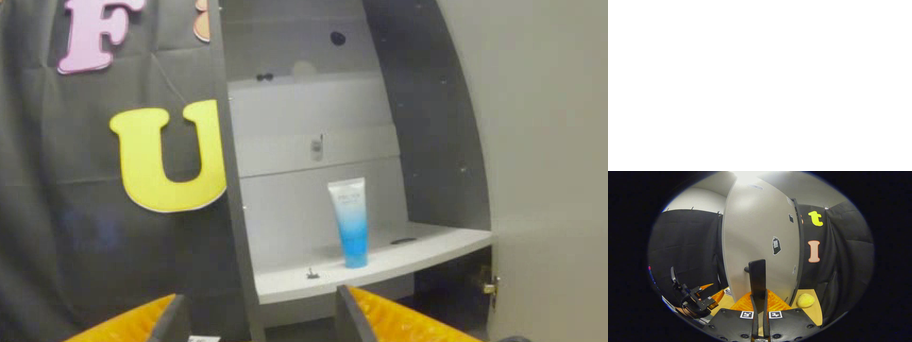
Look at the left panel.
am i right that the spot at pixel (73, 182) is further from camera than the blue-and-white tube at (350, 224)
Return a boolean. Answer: true
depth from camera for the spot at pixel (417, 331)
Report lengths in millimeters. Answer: around 110 mm
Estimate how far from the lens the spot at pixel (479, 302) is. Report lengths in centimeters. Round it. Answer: around 52 cm
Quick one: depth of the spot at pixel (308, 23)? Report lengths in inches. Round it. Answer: around 31 in
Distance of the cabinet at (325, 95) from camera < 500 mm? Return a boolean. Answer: false
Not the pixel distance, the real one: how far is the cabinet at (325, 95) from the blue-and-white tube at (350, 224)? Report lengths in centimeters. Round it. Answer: around 42 cm
